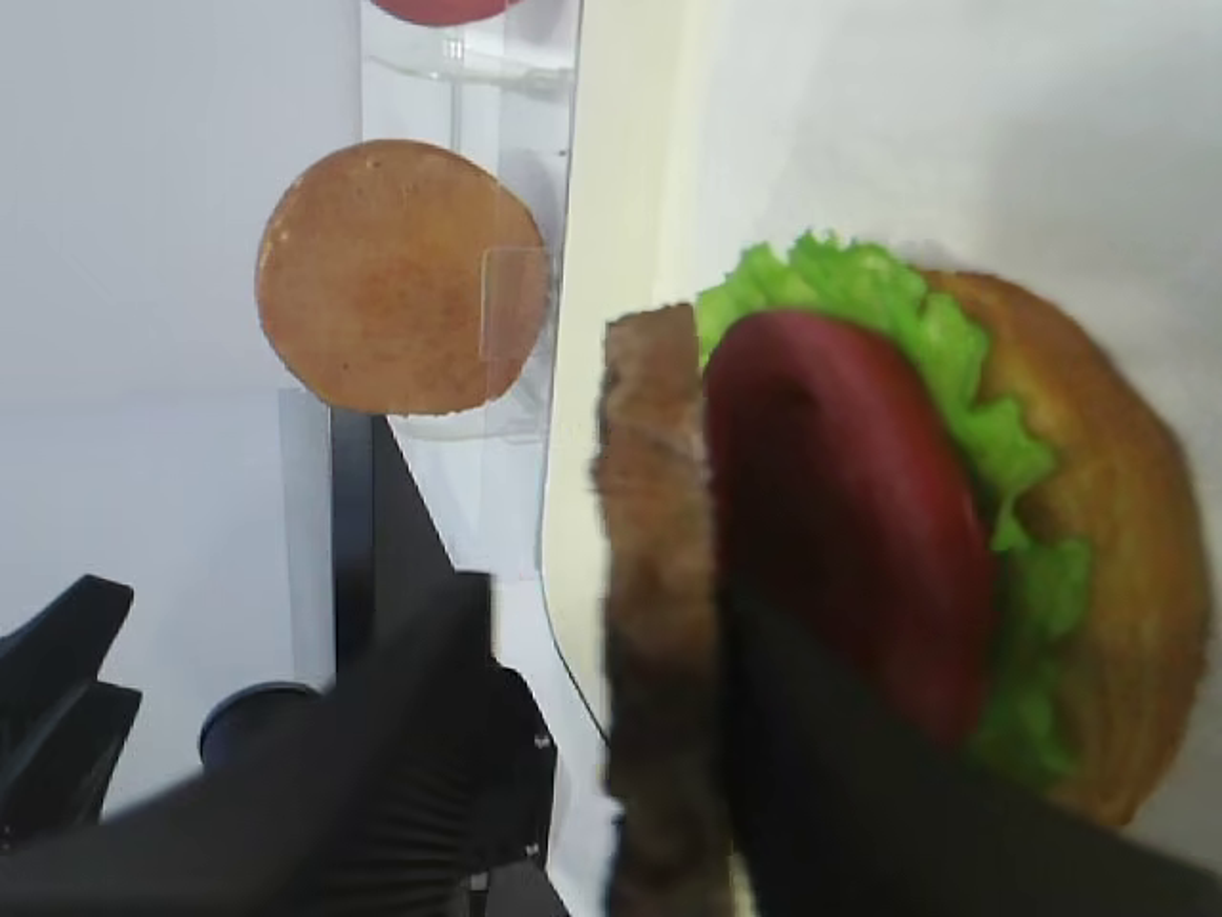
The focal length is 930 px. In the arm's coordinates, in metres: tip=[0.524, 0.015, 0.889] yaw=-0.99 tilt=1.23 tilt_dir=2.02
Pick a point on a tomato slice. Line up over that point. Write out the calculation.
Tomato slice: at (850, 518)
Where the gripper would land: (857, 582)
Offset right in the image ≈ -0.002 m
Offset up in the image ≈ 0.010 m
Image right, in the arm's axes = (cos(yaw), sin(yaw)) = (cos(-0.99), sin(-0.99)) = (0.549, -0.836)
Image up, in the arm's axes = (-sin(yaw), cos(yaw)) = (0.836, 0.549)
Move = offset right · image right + offset up · image up = -0.002 · (0.549, -0.836) + 0.010 · (0.836, 0.549) = (0.007, 0.007) m
Target = tip + move = (0.524, 0.015) + (0.007, 0.007) = (0.531, 0.022) m
Distance to move = √(0.007² + 0.007²) = 0.010 m
Lined up to begin with (within 0.02 m)? 0.010 < 0.02, so yes
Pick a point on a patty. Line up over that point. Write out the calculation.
Patty: at (659, 633)
Where the gripper would land: (857, 582)
Offset right in the image ≈ 0.019 m, after correcting for the viewing angle (in raw pixels, the point is left of the landing spot)
Offset up in the image ≈ 0.007 m, after correcting for the viewing angle (in raw pixels, the point is below the landing spot)
Image right, in the arm's axes = (cos(yaw), sin(yaw)) = (cos(-0.99), sin(-0.99)) = (0.549, -0.836)
Image up, in the arm's axes = (-sin(yaw), cos(yaw)) = (0.836, 0.549)
Move = offset right · image right + offset up · image up = 0.019 · (0.549, -0.836) + 0.007 · (0.836, 0.549) = (0.016, -0.012) m
Target = tip + move = (0.524, 0.015) + (0.016, -0.012) = (0.540, 0.003) m
Distance to move = √(0.016² + (-0.012)²) = 0.02000 m
Lined up to begin with (within 0.02 m)? 0.02000 ≥ 0.02, so no
